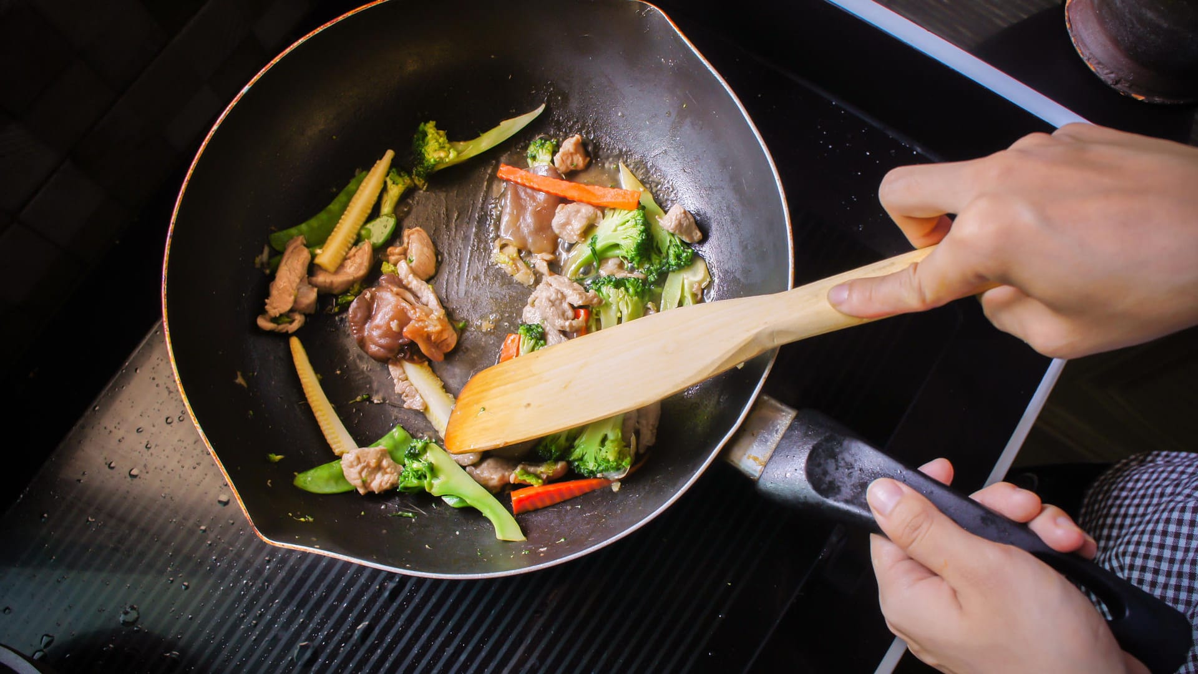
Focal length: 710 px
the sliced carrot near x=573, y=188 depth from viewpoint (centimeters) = 33.3
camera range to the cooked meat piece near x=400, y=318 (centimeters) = 30.9
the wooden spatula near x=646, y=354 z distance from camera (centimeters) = 26.0
